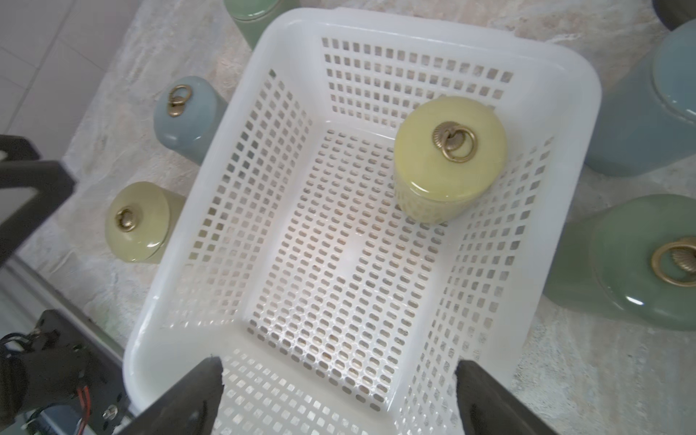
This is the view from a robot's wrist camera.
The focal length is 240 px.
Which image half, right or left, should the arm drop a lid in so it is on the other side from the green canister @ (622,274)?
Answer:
Left.
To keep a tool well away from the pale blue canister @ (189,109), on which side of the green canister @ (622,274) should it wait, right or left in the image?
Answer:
Right.
